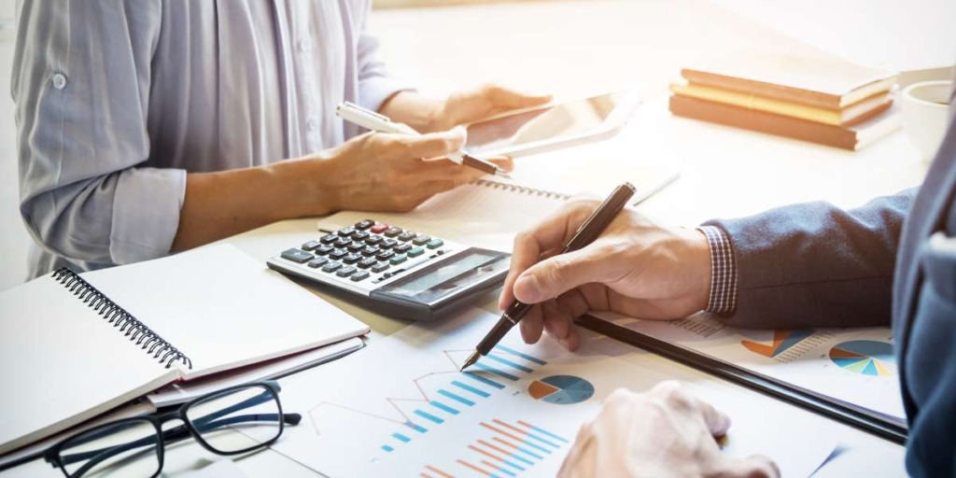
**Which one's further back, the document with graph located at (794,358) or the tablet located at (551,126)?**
tablet

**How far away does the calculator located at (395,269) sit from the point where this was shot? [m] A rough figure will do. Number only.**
0.98

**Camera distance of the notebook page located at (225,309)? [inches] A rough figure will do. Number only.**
37

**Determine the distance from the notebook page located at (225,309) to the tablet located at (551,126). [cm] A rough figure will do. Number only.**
40

